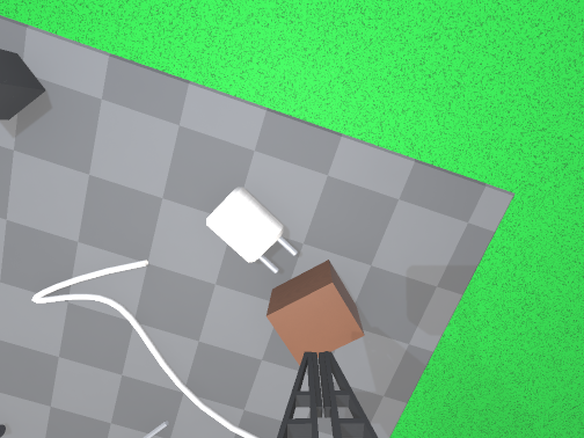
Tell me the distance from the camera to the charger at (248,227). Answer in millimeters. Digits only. 208
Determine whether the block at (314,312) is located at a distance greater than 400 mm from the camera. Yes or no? No.
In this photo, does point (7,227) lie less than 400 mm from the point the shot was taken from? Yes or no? Yes.
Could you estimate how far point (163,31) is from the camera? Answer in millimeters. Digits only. 774
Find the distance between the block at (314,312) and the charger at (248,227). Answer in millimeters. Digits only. 70
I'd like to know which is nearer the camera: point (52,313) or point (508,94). point (52,313)
